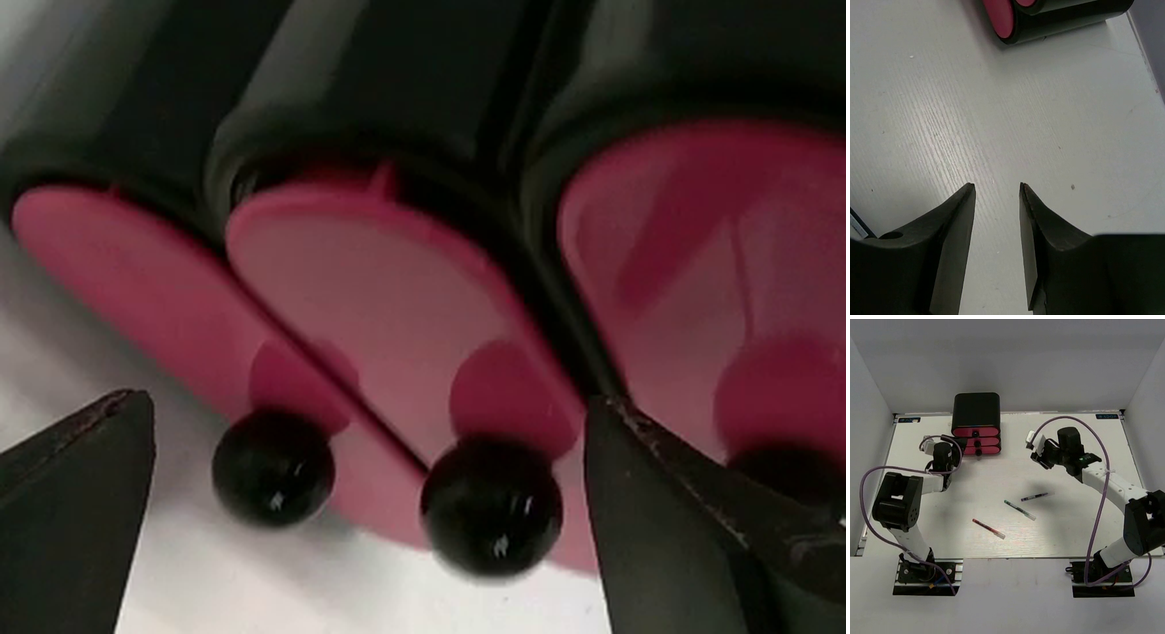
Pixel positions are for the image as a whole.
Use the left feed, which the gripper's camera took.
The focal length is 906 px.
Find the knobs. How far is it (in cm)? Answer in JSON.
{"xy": [491, 506], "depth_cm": 18.5}
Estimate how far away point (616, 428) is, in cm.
12.6
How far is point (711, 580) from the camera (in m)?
0.09
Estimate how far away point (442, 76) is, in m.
0.14
